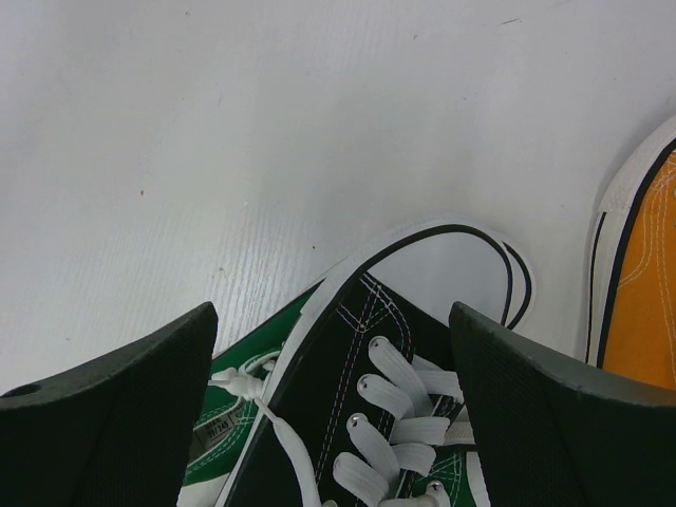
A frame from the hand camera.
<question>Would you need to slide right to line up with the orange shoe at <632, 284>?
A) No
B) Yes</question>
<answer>B</answer>
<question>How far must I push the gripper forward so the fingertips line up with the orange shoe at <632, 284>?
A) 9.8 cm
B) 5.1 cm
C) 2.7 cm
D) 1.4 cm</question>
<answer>B</answer>
